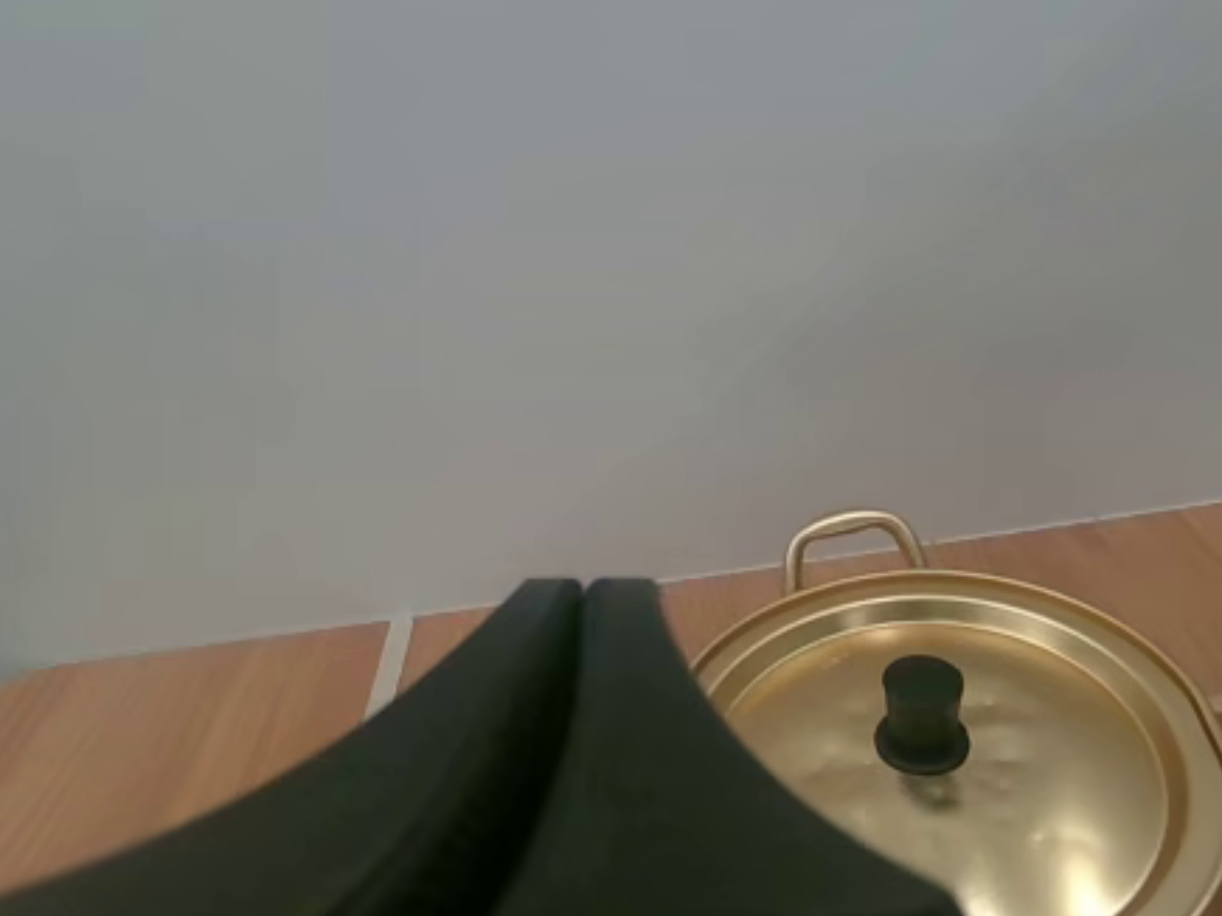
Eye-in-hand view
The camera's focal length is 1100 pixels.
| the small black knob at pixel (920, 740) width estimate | 2.0 cm. |
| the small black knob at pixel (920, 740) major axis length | 3.3 cm. |
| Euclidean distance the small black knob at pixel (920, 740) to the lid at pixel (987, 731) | 2.5 cm. |
